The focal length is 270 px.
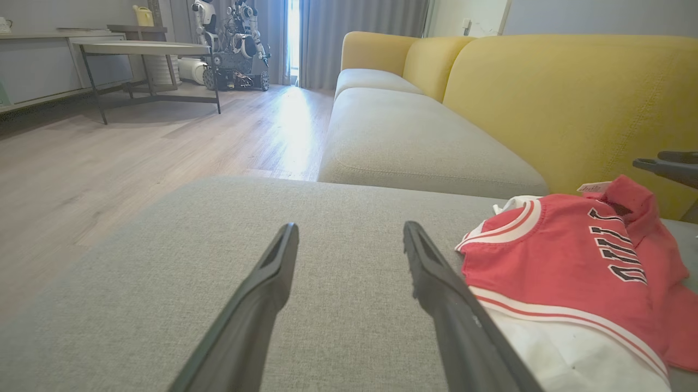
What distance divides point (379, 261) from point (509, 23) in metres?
1.856

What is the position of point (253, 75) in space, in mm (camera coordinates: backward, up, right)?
(-2905, 1459, -1048)

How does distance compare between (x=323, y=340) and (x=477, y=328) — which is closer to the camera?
(x=477, y=328)

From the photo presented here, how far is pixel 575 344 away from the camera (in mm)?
186

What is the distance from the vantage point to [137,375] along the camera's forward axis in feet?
0.564

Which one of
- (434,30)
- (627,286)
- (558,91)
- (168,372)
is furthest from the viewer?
(434,30)

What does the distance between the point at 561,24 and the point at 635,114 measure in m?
0.895

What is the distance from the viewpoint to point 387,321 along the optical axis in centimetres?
21.7

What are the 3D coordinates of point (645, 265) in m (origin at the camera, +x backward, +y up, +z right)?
(-0.263, -0.060, 0.312)

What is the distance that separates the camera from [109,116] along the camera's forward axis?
1745mm

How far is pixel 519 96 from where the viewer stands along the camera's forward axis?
834mm

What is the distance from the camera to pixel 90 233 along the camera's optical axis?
80.3 cm

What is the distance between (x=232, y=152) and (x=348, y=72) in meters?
1.354

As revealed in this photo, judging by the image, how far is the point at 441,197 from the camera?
1.400 feet

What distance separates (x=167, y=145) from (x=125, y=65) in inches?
50.29

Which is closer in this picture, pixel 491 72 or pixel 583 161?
pixel 583 161

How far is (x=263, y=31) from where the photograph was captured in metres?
3.110

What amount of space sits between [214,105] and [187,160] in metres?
1.183

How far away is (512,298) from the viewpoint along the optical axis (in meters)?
0.232

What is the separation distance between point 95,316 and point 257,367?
23.7 centimetres

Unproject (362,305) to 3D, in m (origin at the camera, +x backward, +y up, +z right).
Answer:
(-0.229, -0.084, 0.012)

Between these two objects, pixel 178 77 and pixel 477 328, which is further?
pixel 178 77

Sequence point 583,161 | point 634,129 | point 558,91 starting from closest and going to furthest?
point 634,129, point 583,161, point 558,91
